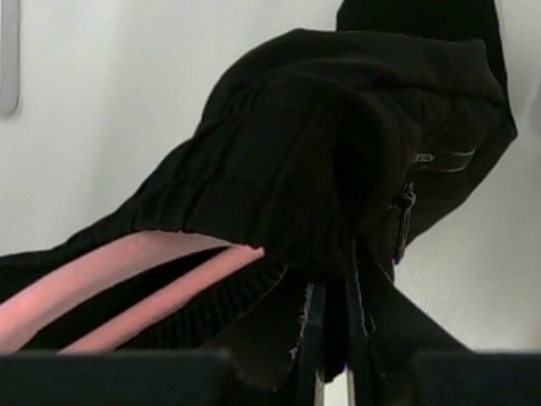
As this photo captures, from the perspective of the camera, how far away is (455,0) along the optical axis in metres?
0.39

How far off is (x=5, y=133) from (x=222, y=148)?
503mm

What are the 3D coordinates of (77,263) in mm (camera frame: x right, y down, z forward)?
(-42, 13, 140)

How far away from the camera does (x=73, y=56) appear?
543 millimetres

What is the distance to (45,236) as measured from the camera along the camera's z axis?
55.3 centimetres

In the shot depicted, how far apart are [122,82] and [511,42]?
316 mm

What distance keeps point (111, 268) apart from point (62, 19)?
0.47 m

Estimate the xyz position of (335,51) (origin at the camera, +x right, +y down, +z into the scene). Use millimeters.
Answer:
(18, -41, 159)

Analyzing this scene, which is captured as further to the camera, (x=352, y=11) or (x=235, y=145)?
(x=352, y=11)

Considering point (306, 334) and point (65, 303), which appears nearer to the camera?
point (306, 334)

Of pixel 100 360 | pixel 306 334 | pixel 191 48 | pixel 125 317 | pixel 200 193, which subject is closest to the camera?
pixel 100 360

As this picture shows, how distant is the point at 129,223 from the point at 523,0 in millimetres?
344

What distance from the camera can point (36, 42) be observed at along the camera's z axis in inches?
22.14

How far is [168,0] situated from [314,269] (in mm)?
431

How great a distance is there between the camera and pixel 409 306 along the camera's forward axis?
97 mm

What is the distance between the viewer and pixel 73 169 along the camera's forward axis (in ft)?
1.77

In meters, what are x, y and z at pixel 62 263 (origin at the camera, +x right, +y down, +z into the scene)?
(-0.047, 0.014, 0.144)

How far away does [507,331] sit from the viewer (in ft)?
1.25

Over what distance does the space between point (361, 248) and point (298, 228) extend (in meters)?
0.02

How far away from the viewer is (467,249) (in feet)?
1.29

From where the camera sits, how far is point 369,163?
5.63 inches

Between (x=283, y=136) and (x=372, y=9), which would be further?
(x=372, y=9)

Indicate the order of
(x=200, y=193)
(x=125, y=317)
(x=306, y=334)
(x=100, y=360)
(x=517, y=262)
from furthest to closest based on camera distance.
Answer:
(x=517, y=262)
(x=125, y=317)
(x=200, y=193)
(x=306, y=334)
(x=100, y=360)
